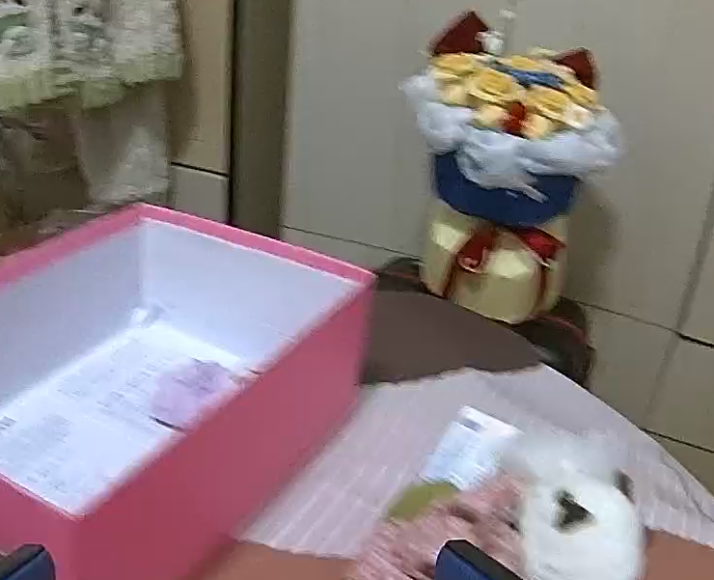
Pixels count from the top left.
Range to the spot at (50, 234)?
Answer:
51.4 inches
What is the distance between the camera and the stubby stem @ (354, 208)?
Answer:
I don't see any stubby stem in this image.
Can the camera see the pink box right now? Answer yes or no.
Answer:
yes
